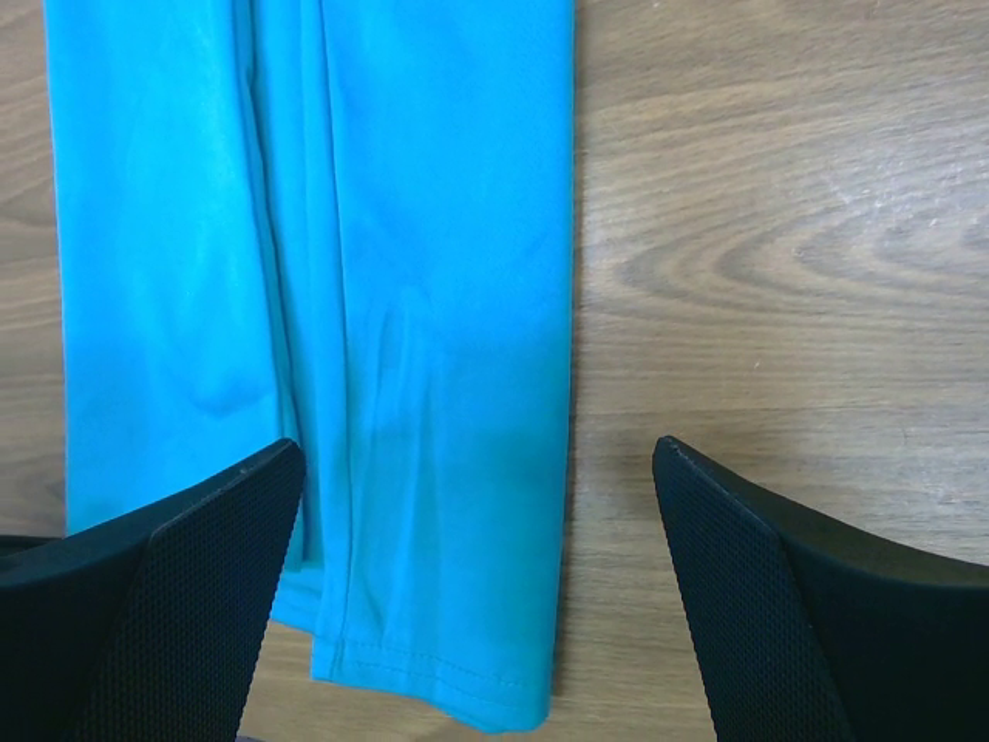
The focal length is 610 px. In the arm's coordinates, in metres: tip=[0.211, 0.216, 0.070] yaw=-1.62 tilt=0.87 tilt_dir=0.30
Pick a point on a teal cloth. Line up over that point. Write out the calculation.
Teal cloth: at (314, 194)
Spot straight below the gripper: (542, 423)
Offset right in the image ≈ -0.083 m
Offset up in the image ≈ 0.080 m
Image right, in the arm's axes = (cos(yaw), sin(yaw)) = (cos(-1.62), sin(-1.62)) = (-0.049, -0.999)
Image up, in the arm's axes = (-sin(yaw), cos(yaw)) = (0.999, -0.049)
Move = offset right · image right + offset up · image up = -0.083 · (-0.049, -0.999) + 0.080 · (0.999, -0.049) = (0.084, 0.079) m
Target = tip + move = (0.211, 0.216) + (0.084, 0.079) = (0.295, 0.295) m
Length of the move = √(0.084² + 0.079²) = 0.115 m
Lined up to begin with (within 0.02 m)? 0.115 ≥ 0.02, so no
